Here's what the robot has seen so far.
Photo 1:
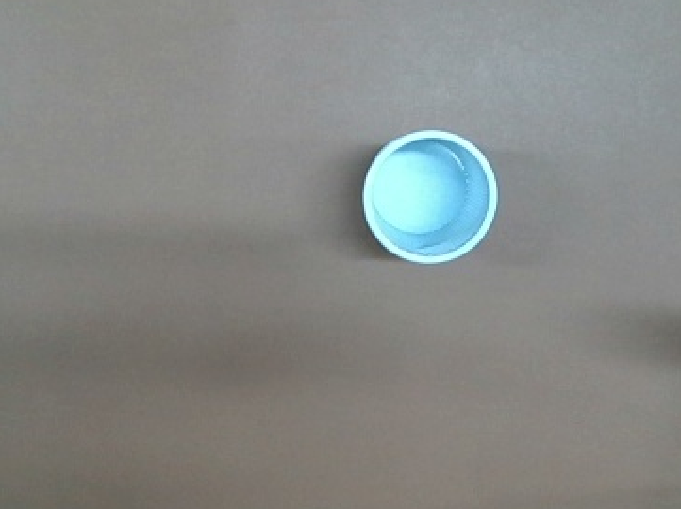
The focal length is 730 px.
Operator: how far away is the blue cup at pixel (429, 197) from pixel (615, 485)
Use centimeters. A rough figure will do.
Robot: 30 cm
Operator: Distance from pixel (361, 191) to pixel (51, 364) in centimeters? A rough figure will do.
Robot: 30 cm
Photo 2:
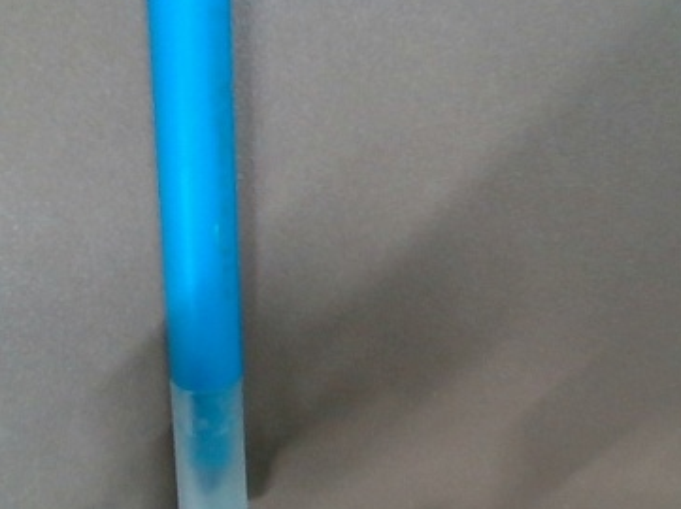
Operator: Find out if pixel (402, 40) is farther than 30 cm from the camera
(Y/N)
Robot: N
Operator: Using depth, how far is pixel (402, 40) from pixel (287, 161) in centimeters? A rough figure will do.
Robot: 3 cm
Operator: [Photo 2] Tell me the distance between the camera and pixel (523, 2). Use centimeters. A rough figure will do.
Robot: 15 cm
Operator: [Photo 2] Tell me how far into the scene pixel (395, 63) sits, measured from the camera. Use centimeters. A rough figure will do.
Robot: 15 cm
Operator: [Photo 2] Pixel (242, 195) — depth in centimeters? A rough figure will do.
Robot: 15 cm
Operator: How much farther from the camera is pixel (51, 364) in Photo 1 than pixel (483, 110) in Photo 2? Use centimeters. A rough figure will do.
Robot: 46 cm
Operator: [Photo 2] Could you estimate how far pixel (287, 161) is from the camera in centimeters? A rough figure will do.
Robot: 15 cm
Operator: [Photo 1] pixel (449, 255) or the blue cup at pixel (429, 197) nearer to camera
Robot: Pixel (449, 255)
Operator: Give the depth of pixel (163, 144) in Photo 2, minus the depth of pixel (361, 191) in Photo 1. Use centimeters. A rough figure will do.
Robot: -45 cm
